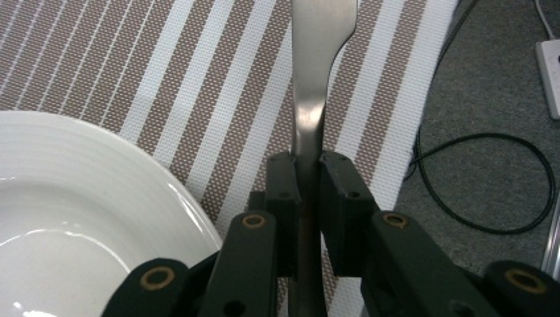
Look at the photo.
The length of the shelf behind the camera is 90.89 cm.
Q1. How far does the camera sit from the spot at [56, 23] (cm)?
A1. about 16.7cm

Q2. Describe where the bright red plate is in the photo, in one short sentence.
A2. The plate is white rather than red, and it is at the lower left.

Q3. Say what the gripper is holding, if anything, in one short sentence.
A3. The gripper is holding a silver table knife.

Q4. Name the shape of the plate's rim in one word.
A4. Round

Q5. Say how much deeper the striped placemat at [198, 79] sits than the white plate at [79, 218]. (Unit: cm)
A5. about 2.2cm

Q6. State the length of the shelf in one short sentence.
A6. The shelf is 90.89 cm long.

